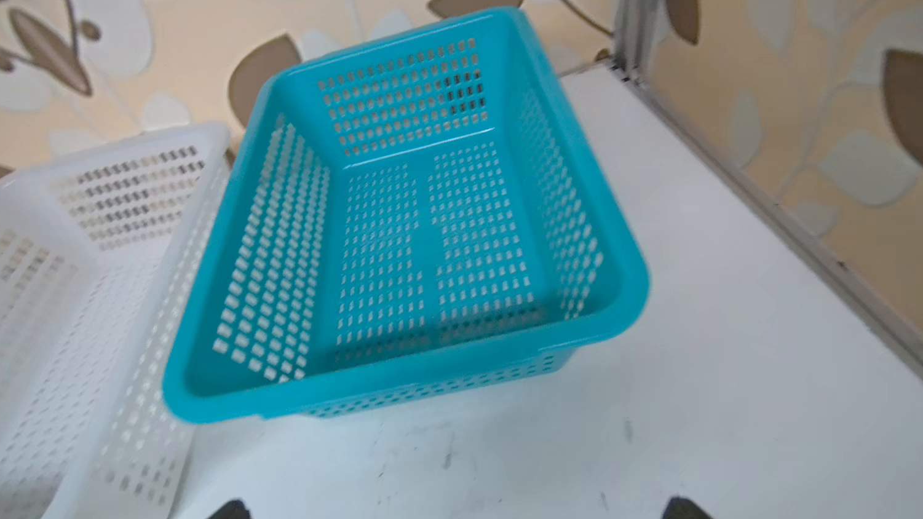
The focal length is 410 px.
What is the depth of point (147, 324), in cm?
24.9
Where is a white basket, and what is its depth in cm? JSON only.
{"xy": [19, 435], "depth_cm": 35.0}
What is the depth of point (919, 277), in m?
0.294
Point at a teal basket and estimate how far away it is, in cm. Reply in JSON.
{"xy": [425, 254], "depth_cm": 37.8}
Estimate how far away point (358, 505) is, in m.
0.269
